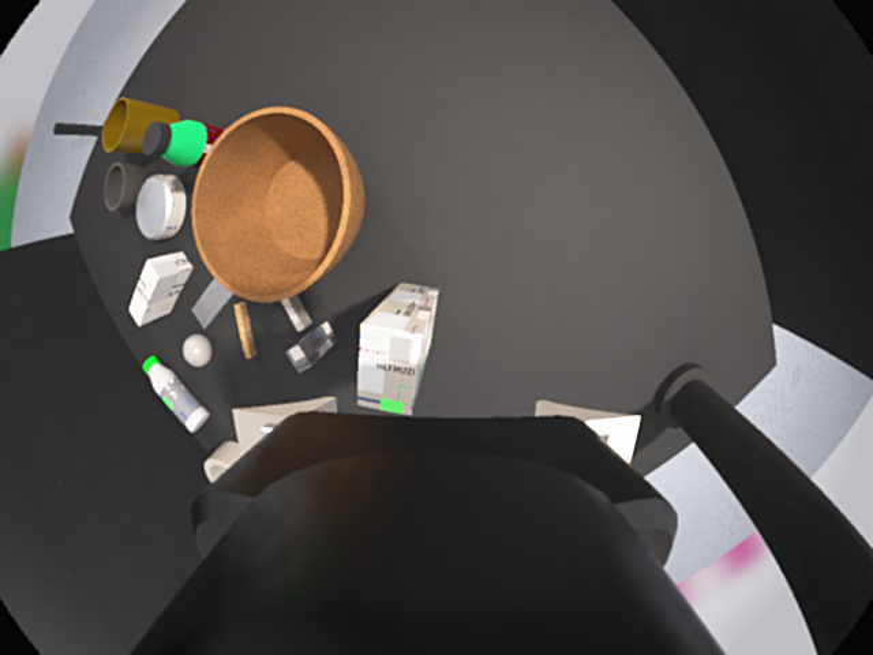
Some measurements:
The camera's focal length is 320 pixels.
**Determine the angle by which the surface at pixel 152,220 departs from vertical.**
90 degrees

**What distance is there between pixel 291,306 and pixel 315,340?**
4.9 cm

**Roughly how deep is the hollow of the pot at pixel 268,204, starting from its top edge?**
9.1 cm

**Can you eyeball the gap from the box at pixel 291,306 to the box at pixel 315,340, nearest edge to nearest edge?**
0.7 cm

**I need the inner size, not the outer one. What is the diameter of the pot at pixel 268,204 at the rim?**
14.8 cm

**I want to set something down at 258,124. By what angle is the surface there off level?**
85 degrees

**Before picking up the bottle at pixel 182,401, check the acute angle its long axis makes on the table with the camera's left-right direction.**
45 degrees

